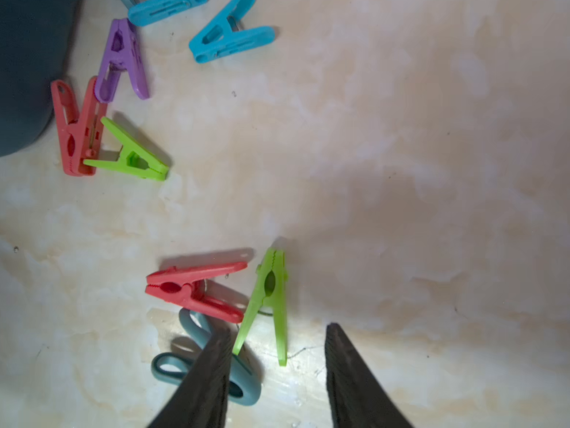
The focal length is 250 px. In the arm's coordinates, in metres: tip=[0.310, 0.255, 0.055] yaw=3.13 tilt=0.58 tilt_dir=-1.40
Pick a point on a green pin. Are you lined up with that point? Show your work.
Green pin: pixel (269, 293)
Going straight down, the gripper lands at: (291, 307)
Offset right in the image: about -0.011 m
Offset up in the image: about 0.009 m
Image right, in the arm's axes = (cos(yaw), sin(yaw)) = (cos(3.13), sin(3.13)) = (-1.000, 0.012)
Image up, in the arm's axes = (-sin(yaw), cos(yaw)) = (-0.012, -1.000)
Move = offset right * image right + offset up * image up = -0.011 * (-1.000, 0.012) + 0.009 * (-0.012, -1.000) = (0.011, -0.009) m
New position = tip + move = (0.310, 0.255) + (0.011, -0.009) = (0.321, 0.246) m
Length of the move = sqrt(0.011^2 + (-0.009)^2) = 0.014 m
Lined up (within 0.02 m)? 0.014 < 0.02, so yes
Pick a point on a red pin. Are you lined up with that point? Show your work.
Red pin: pixel (197, 290)
Going straight down, the gripper lands at: (291, 307)
Offset right in the image: about -0.053 m
Offset up in the image: about 0.008 m
Image right, in the arm's axes = (cos(yaw), sin(yaw)) = (cos(3.13), sin(3.13)) = (-1.000, 0.012)
Image up, in the arm's axes = (-sin(yaw), cos(yaw)) = (-0.012, -1.000)
Move = offset right * image right + offset up * image up = -0.053 * (-1.000, 0.012) + 0.008 * (-0.012, -1.000) = (0.053, -0.009) m
New position = tip + move = (0.310, 0.255) + (0.053, -0.009) = (0.363, 0.246) m
Length of the move = sqrt(0.053^2 + (-0.009)^2) = 0.054 m
Lined up (within 0.02 m)? 0.054 >= 0.02, so no
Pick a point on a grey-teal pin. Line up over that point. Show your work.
Grey-teal pin: pixel (168, 366)
Going straight down, the gripper lands at: (291, 307)
Offset right in the image: about -0.071 m
Offset up in the image: about -0.033 m
Image right, in the arm's axes = (cos(yaw), sin(yaw)) = (cos(3.13), sin(3.13)) = (-1.000, 0.012)
Image up, in the arm's axes = (-sin(yaw), cos(yaw)) = (-0.012, -1.000)
Move = offset right * image right + offset up * image up = -0.071 * (-1.000, 0.012) + (-0.033) * (-0.012, -1.000) = (0.071, 0.032) m
New position = tip + move = (0.310, 0.255) + (0.071, 0.032) = (0.381, 0.287) m
Length of the move = sqrt(0.071^2 + 0.032^2) = 0.078 m
Lined up before moving (within 0.02 m)? 0.078 >= 0.02, so no
